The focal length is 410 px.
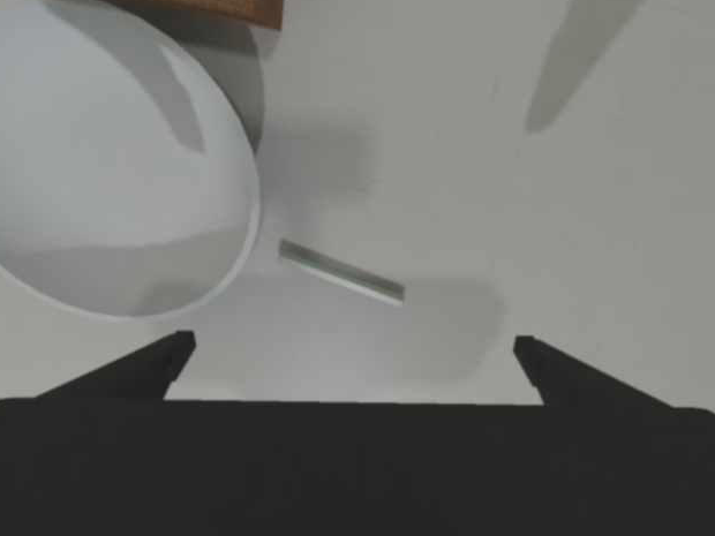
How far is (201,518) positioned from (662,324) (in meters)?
0.227

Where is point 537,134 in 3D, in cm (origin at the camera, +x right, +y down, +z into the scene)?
(7.2, -5.3, 16.4)

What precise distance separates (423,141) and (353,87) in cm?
3.4

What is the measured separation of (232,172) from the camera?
157 millimetres

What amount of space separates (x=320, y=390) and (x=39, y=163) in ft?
0.527

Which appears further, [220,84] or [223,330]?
[223,330]

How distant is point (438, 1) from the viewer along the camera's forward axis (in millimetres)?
144

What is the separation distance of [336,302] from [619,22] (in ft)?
0.510

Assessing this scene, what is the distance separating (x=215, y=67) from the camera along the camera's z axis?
0.498 ft

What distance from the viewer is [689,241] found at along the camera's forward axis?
0.608 feet

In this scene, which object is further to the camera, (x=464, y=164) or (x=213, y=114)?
(x=464, y=164)

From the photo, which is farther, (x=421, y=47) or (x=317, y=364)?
(x=317, y=364)

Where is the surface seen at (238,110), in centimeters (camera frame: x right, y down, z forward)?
(-4.6, -6.1, 15.8)

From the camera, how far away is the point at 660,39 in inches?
5.91

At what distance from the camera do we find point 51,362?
0.209 metres

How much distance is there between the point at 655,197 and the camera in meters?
0.176

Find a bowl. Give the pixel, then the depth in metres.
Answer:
[110,163], 0.162 metres

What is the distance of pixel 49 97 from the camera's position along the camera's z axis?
15.0 cm
